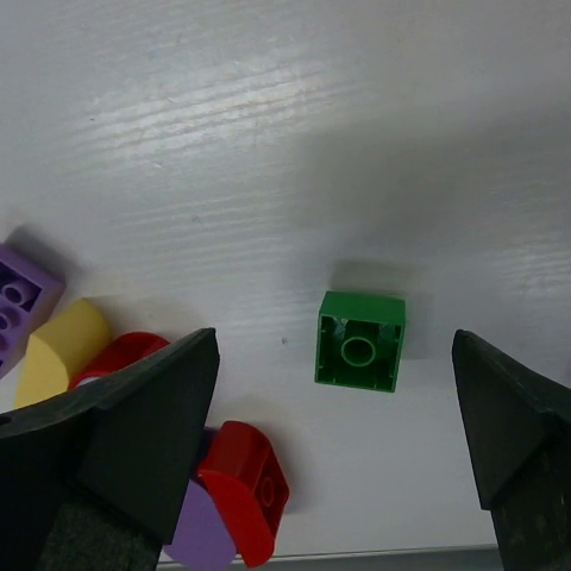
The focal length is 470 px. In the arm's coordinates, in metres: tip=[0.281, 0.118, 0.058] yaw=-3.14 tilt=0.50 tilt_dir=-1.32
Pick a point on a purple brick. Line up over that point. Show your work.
Purple brick: pixel (10, 296)
Where the gripper would land: (345, 307)
Offset right in the picture ≈ -0.135 m
Offset up in the picture ≈ -0.001 m
Picture right, in the arm's axes = (cos(yaw), sin(yaw)) = (cos(-3.14), sin(-3.14)) = (-1.000, -0.002)
Picture up, in the arm's axes = (-sin(yaw), cos(yaw)) = (0.002, -1.000)
Move = offset right * picture right + offset up * picture up = -0.135 * (-1.000, -0.002) + (-0.001) * (0.002, -1.000) = (0.135, 0.001) m
Goal = tip + move = (0.281, 0.118) + (0.135, 0.001) = (0.416, 0.119) m
Length of the move = sqrt(0.135^2 + 0.001^2) = 0.135 m
Lined up before the move (within 0.02 m)? 0.135 >= 0.02, so no
